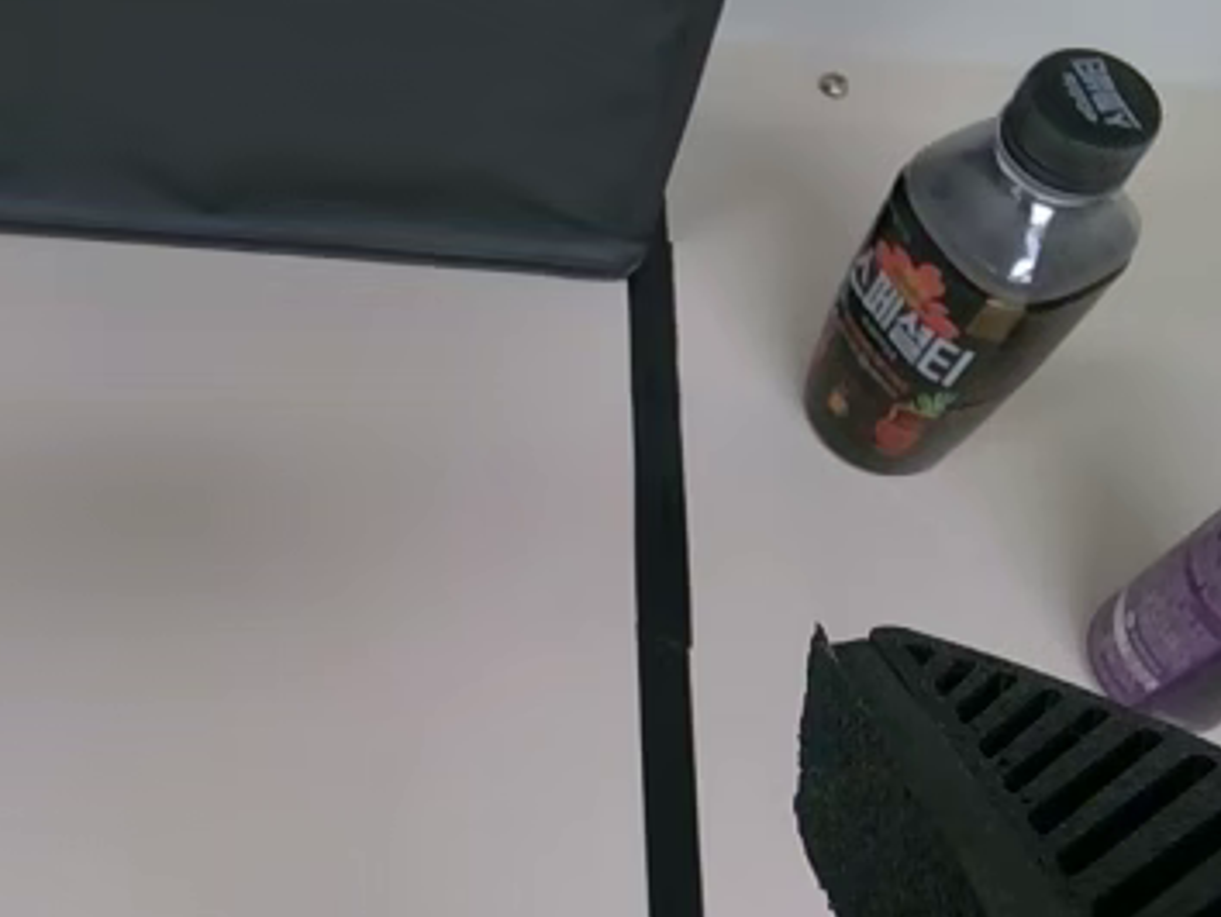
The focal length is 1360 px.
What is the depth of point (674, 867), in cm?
44.0
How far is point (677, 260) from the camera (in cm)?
54.4
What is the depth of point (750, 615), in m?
0.48
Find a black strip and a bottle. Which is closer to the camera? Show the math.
Black strip: at (660, 498), depth: about 49.8 cm
Bottle: at (998, 239), depth: about 39.7 cm
Depths: 39.7 < 49.8
Answer: bottle
